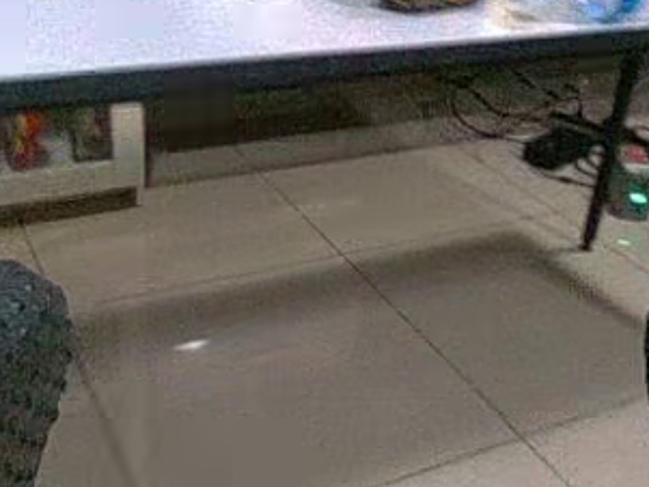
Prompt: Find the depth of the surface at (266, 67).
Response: 51.0 cm

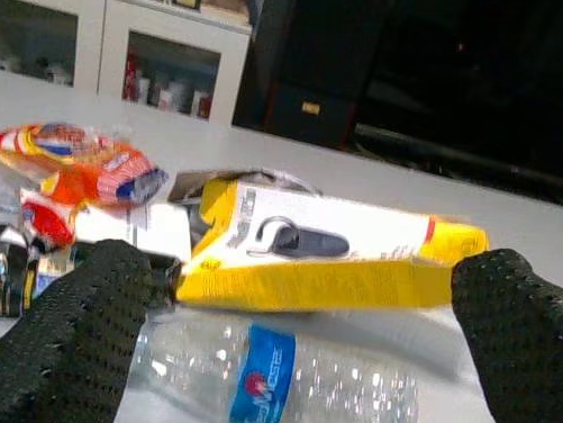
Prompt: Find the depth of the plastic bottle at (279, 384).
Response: 20.5 cm

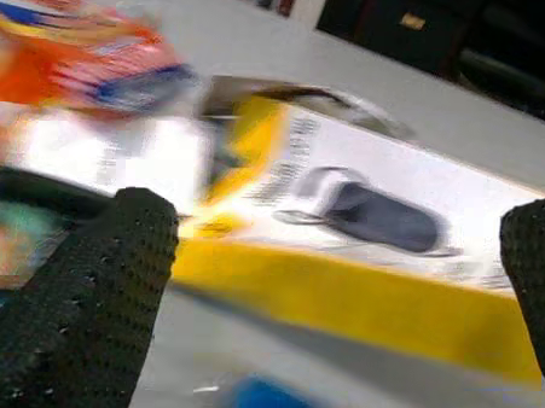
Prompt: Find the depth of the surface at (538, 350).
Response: 8.7 cm

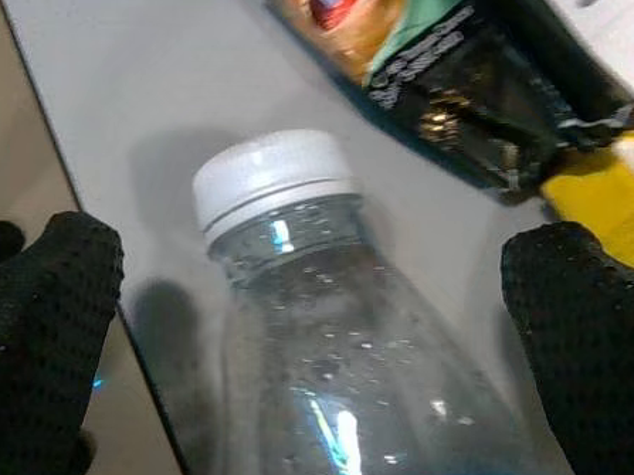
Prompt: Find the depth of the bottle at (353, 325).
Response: 9.3 cm

